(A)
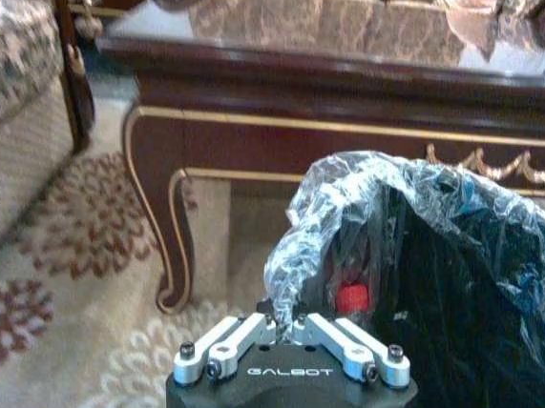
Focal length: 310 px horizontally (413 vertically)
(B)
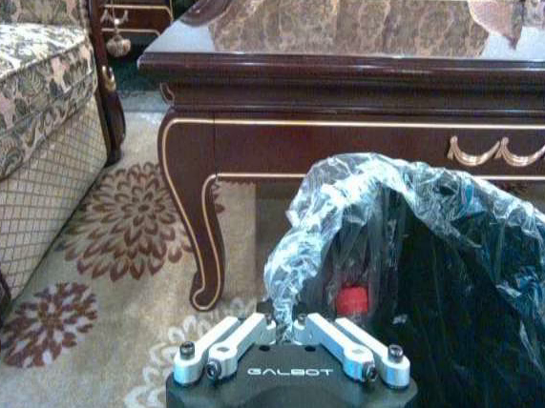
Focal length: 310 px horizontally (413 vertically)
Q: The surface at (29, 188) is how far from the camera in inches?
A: ~31.6 inches
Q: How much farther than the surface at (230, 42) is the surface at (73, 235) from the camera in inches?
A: ~15.7 inches
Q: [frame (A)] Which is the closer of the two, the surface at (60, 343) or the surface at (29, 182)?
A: The surface at (60, 343)
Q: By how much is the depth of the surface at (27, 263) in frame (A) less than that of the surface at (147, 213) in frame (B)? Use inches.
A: 11.0 inches
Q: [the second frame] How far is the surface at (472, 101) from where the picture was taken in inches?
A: ~25.1 inches
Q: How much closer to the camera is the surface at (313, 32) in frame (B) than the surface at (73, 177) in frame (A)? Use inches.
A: 16.2 inches
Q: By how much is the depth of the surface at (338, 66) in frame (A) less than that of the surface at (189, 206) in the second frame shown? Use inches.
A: 5.9 inches
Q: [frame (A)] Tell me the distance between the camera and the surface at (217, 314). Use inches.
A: ~31.8 inches
